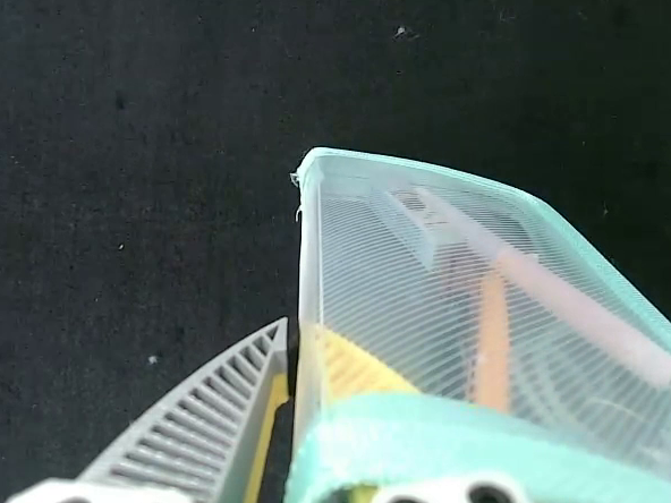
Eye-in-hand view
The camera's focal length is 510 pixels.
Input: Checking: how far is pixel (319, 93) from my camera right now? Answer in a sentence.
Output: Pixel (319, 93) has a depth from the camera of 19.7 centimetres.
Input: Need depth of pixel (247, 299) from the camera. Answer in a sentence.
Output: Measured from the camera, pixel (247, 299) is 21.2 centimetres away.
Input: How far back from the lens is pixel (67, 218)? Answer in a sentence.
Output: The camera is separated from pixel (67, 218) by 20.1 centimetres.
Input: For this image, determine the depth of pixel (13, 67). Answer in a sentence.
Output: The range from the camera to pixel (13, 67) is 19.4 centimetres.
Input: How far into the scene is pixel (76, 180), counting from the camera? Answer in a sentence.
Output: The estimated depth of pixel (76, 180) from the camera is 19.9 centimetres.
